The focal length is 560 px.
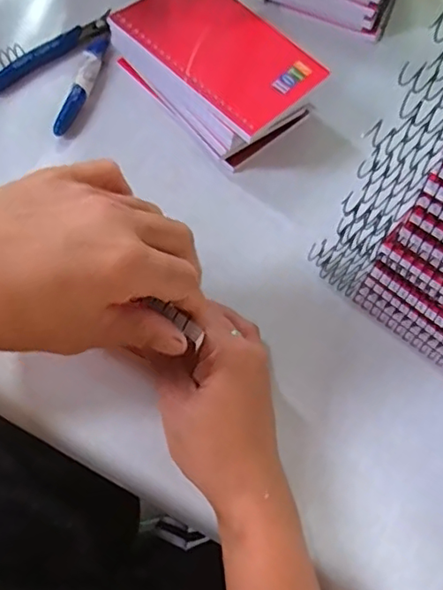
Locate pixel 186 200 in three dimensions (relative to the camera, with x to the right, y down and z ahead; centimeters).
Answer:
(-2.5, -6.5, 39.6)

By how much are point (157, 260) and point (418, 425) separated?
20.7 centimetres

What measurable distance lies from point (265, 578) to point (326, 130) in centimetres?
31.1

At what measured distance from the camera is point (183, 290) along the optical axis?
0.24 m

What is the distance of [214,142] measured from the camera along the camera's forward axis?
1.257ft

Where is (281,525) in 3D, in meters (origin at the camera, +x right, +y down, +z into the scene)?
(0.029, 0.112, 0.272)

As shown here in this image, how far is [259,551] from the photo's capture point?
26.4cm

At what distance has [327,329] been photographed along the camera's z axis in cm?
36.4

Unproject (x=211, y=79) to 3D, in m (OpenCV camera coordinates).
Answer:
(-0.007, -0.140, 0.377)

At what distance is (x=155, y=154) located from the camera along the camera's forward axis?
411 millimetres

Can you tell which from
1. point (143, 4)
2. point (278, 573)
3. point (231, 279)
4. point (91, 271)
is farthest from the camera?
point (143, 4)

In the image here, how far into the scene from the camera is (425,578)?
30.7 centimetres

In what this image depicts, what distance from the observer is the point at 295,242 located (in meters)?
0.39

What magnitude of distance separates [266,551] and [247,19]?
1.122 ft

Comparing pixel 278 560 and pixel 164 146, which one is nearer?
pixel 278 560

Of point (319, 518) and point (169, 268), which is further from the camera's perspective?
point (319, 518)

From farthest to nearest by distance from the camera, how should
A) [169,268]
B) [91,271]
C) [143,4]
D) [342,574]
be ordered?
[143,4] > [342,574] > [169,268] > [91,271]

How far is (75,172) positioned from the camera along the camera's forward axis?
0.25 metres

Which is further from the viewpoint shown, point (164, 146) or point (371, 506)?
point (164, 146)

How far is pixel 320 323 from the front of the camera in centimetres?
36.5

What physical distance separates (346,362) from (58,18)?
0.36 metres

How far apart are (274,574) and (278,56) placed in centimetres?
32.0

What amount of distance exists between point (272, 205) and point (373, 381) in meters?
0.14
